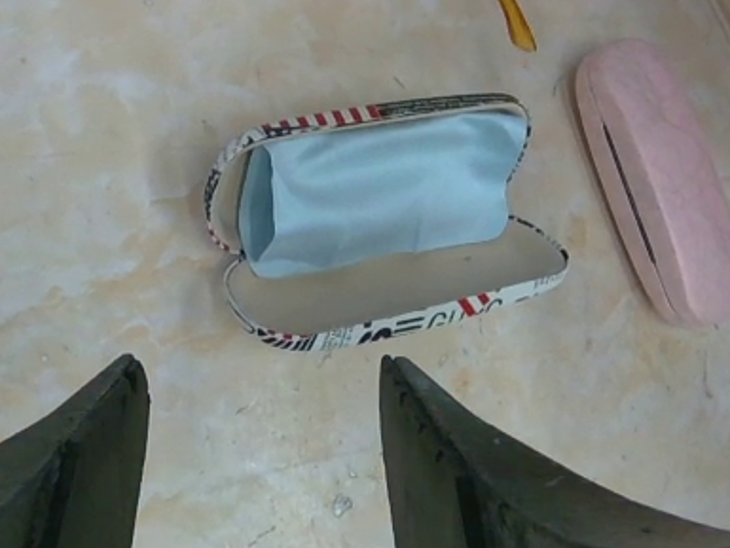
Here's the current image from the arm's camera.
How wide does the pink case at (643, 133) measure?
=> Approx. 2.2 in
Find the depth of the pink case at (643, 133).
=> Approx. 14.7 in
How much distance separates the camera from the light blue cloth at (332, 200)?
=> Approx. 12.0 in
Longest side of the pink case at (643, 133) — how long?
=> Approx. 6.0 in
